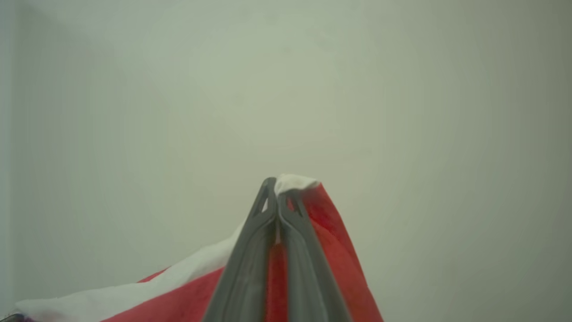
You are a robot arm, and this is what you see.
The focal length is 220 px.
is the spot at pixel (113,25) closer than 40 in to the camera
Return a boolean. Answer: True
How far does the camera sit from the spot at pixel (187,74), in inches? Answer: About 16.7 in
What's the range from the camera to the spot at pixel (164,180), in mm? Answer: About 429 mm
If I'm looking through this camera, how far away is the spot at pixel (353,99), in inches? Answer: About 16.2 in
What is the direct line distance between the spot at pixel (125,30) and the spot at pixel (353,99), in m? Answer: About 0.472 m
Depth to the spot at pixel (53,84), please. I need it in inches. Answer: About 16.9 in
